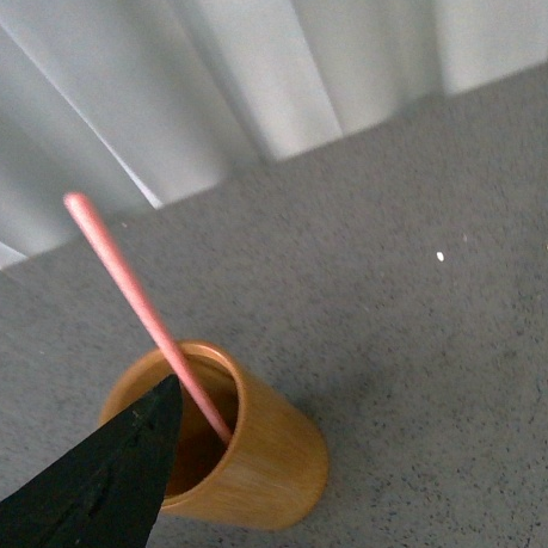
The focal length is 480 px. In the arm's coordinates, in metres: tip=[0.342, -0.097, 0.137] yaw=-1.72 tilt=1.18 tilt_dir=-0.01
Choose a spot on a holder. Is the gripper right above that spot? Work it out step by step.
Holder: at (258, 459)
Where the gripper would land: (460, 545)
Error right in the image ≈ -0.081 m
Error up in the image ≈ 0.024 m
Image right, in the arm's axes = (cos(yaw), sin(yaw)) = (cos(-1.72), sin(-1.72)) = (-0.149, -0.989)
Image up, in the arm's axes = (-sin(yaw), cos(yaw)) = (0.989, -0.149)
Move = error right × image right + error up × image up = -0.081 × (-0.149, -0.989) + 0.024 × (0.989, -0.149) = (0.036, 0.077) m
Goal = tip + move = (0.342, -0.097) + (0.036, 0.077) = (0.378, -0.020) m
Length of the move = √(0.036² + 0.077²) = 0.085 m
Lined up (within 0.02 m)? 0.085 ≥ 0.02, so no
